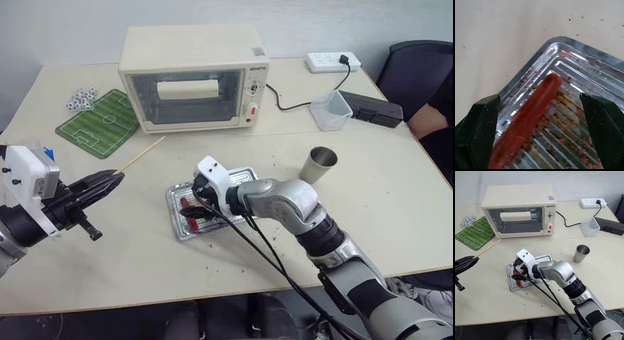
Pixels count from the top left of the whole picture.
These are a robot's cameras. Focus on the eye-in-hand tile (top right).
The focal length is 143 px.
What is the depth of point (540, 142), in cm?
12.8
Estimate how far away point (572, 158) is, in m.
0.12
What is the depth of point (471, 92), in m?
0.18
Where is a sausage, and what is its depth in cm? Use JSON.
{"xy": [525, 117], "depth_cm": 13.3}
